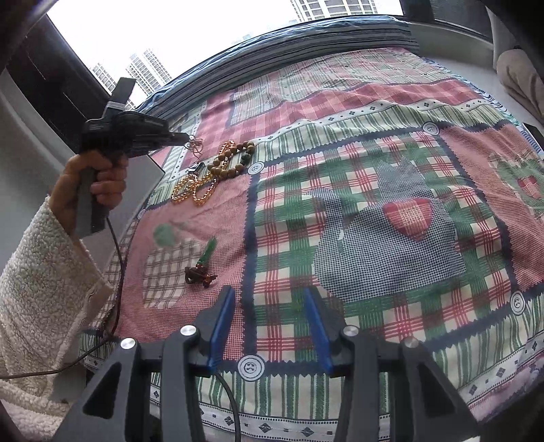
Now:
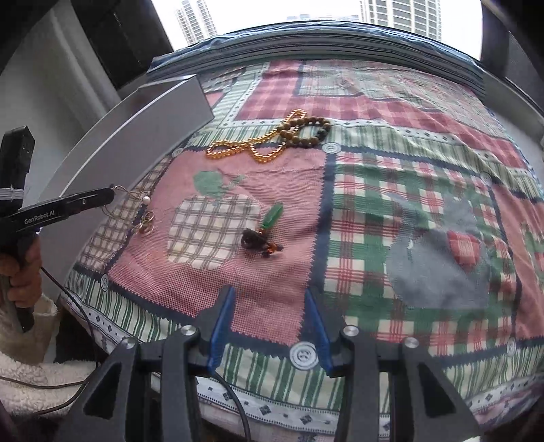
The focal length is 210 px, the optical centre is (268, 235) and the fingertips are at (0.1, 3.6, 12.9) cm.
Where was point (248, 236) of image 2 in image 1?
[188, 274]
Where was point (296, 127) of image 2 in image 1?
[226, 160]
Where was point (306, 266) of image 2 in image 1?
[237, 287]
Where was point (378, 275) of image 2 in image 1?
[305, 278]
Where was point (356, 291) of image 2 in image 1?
[286, 299]
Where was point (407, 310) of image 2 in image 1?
[346, 306]
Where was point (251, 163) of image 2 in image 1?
[192, 207]
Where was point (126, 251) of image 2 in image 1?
[117, 308]
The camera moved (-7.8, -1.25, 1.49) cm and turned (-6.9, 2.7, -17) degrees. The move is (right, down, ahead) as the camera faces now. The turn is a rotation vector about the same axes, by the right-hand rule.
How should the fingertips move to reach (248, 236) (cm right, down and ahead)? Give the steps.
In image 1: (188, 274)
Lens distortion: too large to triangulate
Depth by eye ≈ 18.8 cm
Right of the camera = (x - centre x) · depth / focal length = (248 - 268) · 18.8 / 210 = -1.8 cm
Down from the camera = (y - centre y) · depth / focal length = (236 - 235) · 18.8 / 210 = 0.1 cm
Offset = (right, down, depth) - fingertips = (-1.8, 0.1, 18.8) - (0.1, 3.6, 12.9) = (-1.9, -3.5, 5.9) cm
Is that point where the fingertips would close? no
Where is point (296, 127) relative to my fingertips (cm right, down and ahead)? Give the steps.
In image 1: (226, 160)
Lens distortion: too large to triangulate
Depth by eye ≈ 27.0 cm
Right of the camera ≈ 4.1 cm
Down from the camera ≈ -15.5 cm
Offset = (right, down, depth) - fingertips = (4.1, -15.5, 27.0) - (0.1, 3.6, 12.9) = (4.0, -19.1, 14.1) cm
Is that point where the fingertips would close? no
